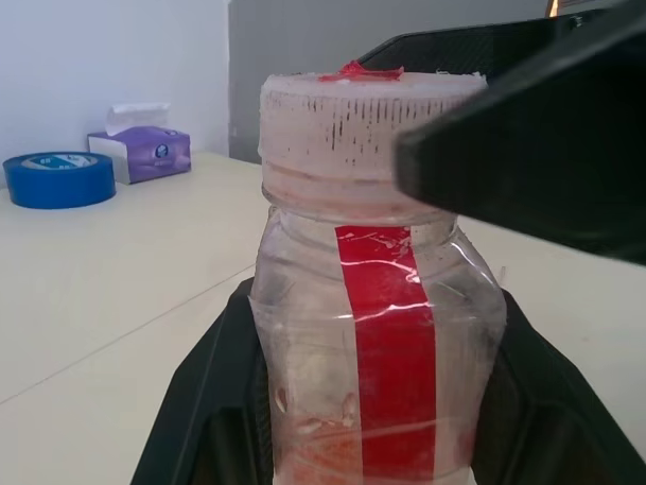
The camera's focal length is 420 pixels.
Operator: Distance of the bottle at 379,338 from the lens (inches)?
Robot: 2.3 in
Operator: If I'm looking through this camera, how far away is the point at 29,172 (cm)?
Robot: 48.0 cm
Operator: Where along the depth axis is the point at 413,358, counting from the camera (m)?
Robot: 0.060 m
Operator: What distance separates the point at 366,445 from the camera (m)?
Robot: 0.064 m
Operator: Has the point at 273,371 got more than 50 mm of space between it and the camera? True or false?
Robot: true
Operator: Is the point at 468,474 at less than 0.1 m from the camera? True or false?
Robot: true
